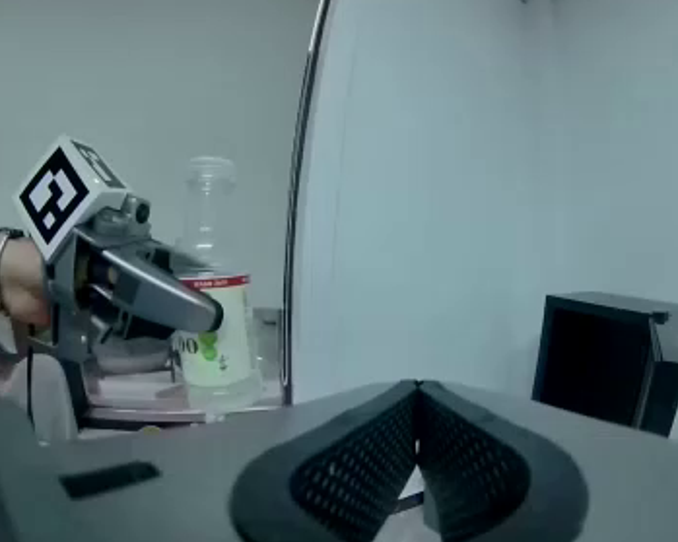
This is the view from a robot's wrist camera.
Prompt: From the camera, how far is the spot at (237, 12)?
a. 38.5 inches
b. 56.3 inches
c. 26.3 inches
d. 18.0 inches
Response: a

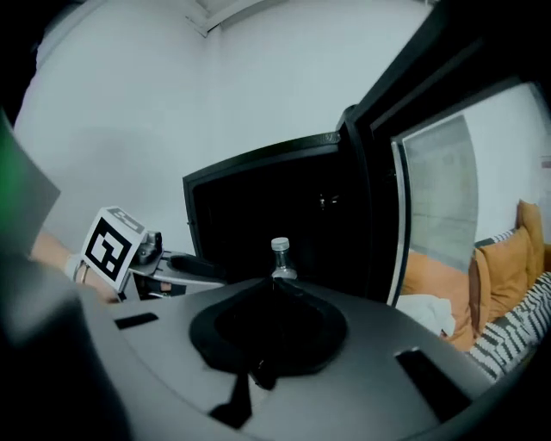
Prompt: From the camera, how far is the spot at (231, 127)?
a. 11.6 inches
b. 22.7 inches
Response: b

